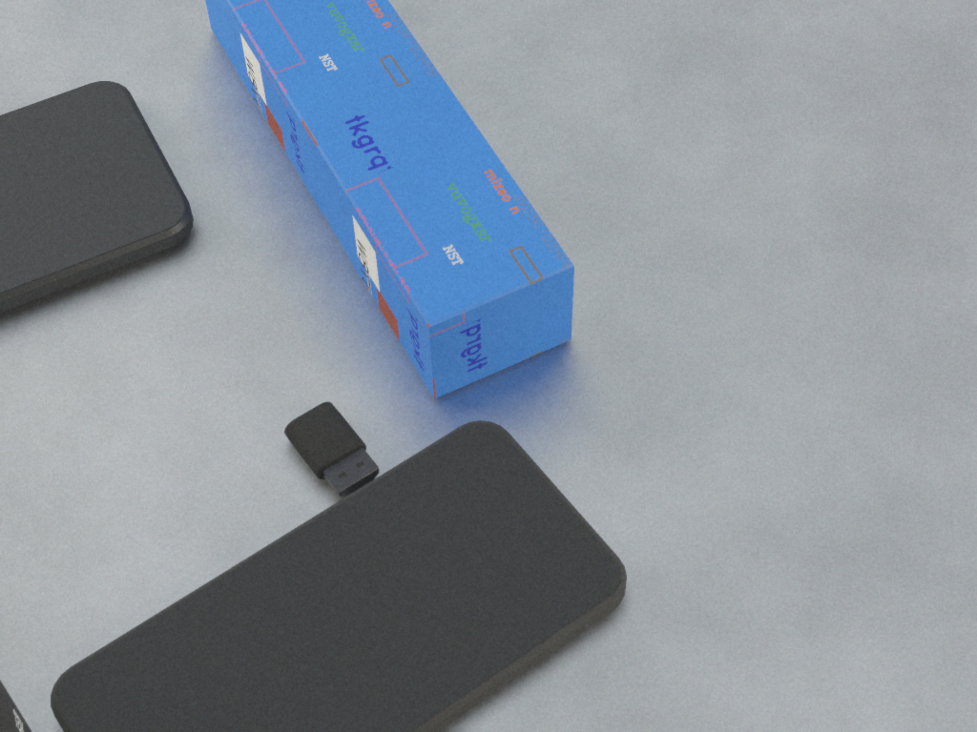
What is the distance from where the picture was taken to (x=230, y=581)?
463 mm

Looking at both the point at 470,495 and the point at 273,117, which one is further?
the point at 273,117

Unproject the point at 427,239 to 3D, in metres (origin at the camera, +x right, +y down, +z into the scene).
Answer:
(-0.018, -0.037, 0.493)

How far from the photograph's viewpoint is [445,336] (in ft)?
1.584

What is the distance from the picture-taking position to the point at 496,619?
17.91 inches

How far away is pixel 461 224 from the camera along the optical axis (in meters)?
0.496

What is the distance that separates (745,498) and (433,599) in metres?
0.097

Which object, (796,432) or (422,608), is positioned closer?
(422,608)

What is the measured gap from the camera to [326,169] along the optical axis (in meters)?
0.515

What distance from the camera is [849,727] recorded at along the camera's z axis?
44.4 cm

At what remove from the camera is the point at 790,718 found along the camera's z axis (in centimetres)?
44.6

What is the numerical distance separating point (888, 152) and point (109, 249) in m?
0.259

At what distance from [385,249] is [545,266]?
0.047m

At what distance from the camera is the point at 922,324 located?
1.705 feet

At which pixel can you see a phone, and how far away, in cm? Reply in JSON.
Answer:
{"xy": [367, 608], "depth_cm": 45.7}

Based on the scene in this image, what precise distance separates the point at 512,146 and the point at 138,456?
16.6 centimetres

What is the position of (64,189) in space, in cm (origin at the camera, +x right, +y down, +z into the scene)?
(-13.9, -5.8, 54.6)

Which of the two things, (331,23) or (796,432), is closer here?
(796,432)
